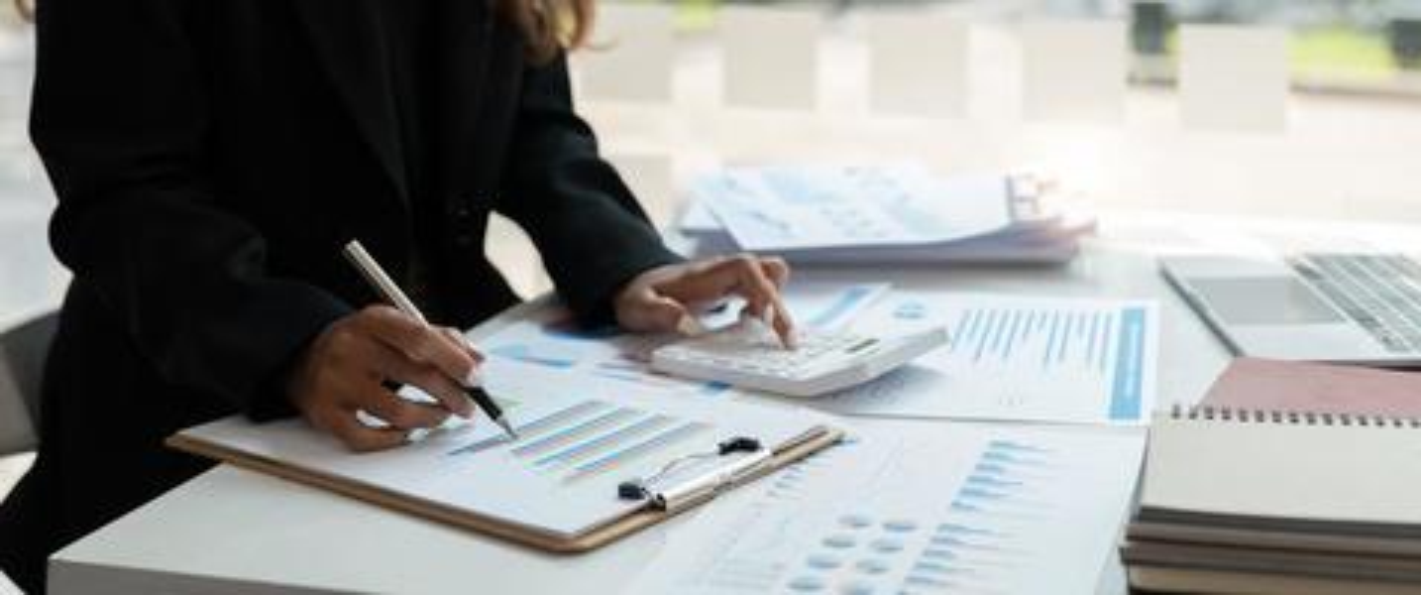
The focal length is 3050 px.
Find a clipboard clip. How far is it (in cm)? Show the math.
Position in the image: (700, 480)
Opposite edges: (622, 498), (771, 453)
Apparent span = sqrt((771 - 622)^2 + (498 - 453)^2) = 156 px
Real span: about 7.8 cm
Depth = focal length * real span / apparent span = 3050 * 7.8 / 156 = 152.5 cm
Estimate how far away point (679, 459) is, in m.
1.565
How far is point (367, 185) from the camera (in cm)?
191.7
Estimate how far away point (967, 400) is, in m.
1.721
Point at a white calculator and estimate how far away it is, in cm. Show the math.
Position in the image: (792, 364)
Opposite edges: (652, 361), (946, 340)
Apparent span = sqrt((946 - 652)^2 + (361 - 340)^2) = 295 px
Real span: about 17.1 cm
Depth = focal length * real span / apparent span = 3050 * 17.1 / 295 = 176.8 cm
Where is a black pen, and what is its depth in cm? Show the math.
Position in the image: (420, 316)
Opposite edges: (349, 245), (515, 438)
Apparent span = sqrt((515 - 349)^2 + (438 - 245)^2) = 255 px
Real span: about 13.9 cm
Depth = focal length * real span / apparent span = 3050 * 13.9 / 255 = 166.3 cm
